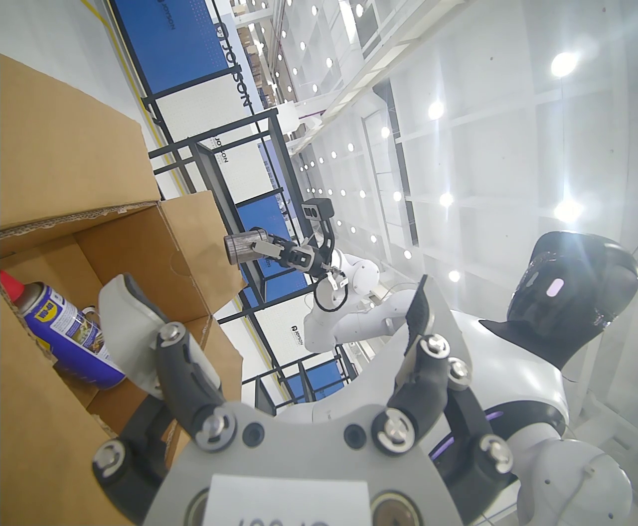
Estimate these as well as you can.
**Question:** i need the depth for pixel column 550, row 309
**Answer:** 16.6 in

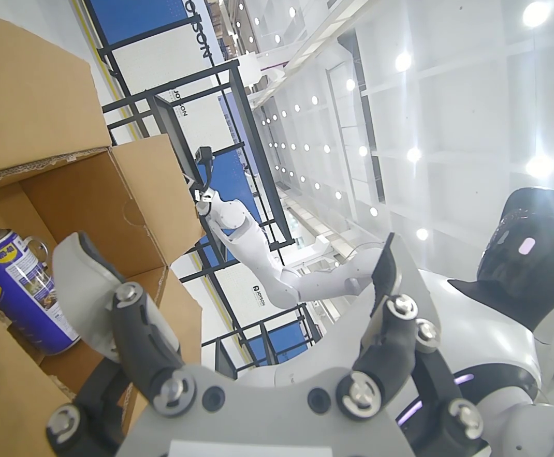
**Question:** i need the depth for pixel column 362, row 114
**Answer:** 222.8 in

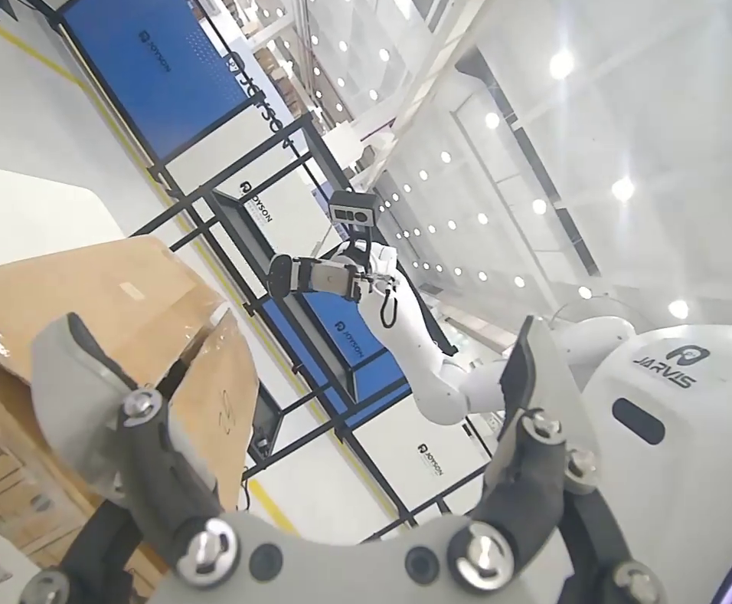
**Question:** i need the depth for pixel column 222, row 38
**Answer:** 107.9 in

